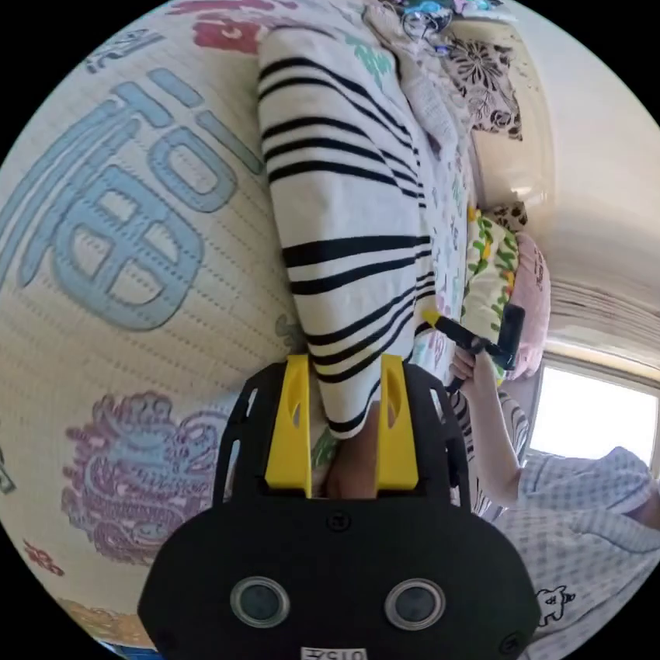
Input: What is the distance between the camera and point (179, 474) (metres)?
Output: 0.093
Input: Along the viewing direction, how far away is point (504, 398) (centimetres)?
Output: 75.0
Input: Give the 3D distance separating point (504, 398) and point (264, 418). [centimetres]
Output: 108.4
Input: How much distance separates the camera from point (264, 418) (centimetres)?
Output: 7.9
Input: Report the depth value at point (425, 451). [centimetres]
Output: 6.3
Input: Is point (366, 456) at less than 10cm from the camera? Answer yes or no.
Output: no
